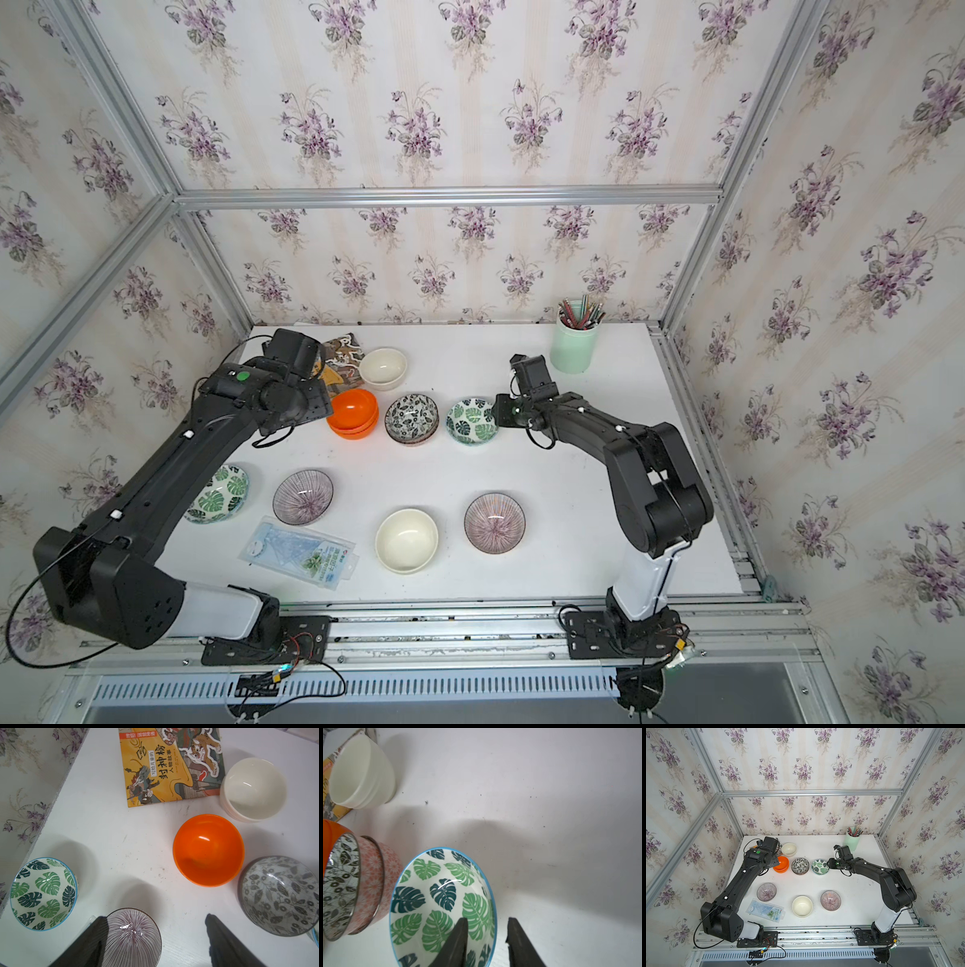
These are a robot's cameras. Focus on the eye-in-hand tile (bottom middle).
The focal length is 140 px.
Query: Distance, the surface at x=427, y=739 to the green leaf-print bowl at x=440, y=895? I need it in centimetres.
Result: Around 26.4 cm.
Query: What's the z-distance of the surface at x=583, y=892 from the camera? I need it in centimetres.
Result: Approximately 13.1 cm.
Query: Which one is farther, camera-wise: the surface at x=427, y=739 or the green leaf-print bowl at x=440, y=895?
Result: The surface at x=427, y=739, I'd say.
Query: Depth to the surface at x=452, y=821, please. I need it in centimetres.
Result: It's about 20.4 cm away.
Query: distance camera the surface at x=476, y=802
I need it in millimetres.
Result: Approximately 193 mm.
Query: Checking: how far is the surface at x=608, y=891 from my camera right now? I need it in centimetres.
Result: That's 12.4 cm.
